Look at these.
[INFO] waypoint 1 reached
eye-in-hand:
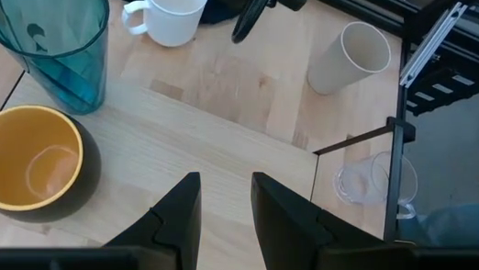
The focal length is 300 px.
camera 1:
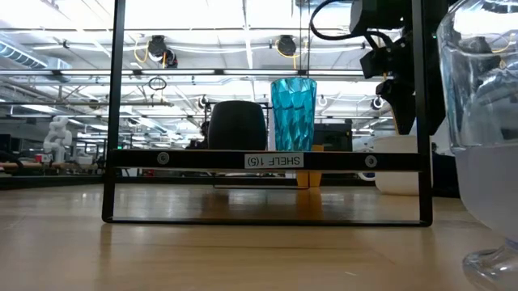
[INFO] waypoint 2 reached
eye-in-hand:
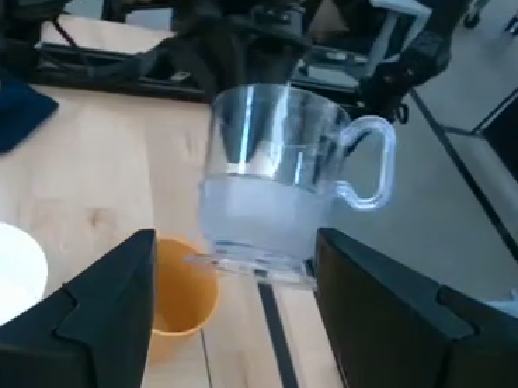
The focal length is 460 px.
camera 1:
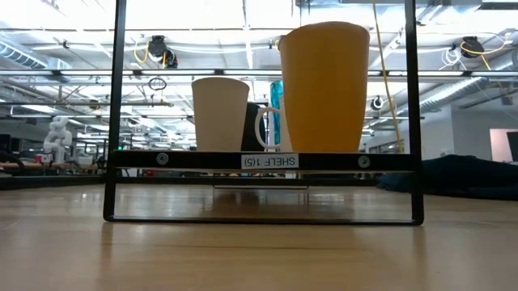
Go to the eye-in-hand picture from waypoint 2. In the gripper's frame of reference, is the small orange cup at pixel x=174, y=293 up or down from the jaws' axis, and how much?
Moving 17.6 cm down aligns it.
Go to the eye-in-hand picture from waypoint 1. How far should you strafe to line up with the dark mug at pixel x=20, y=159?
19.6 cm to the left, roughly.
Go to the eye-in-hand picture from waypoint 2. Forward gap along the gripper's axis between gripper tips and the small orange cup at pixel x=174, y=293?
It's 23.8 cm.
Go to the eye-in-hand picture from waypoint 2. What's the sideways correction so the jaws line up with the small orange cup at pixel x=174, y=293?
Best guess: 3.1 cm to the left.
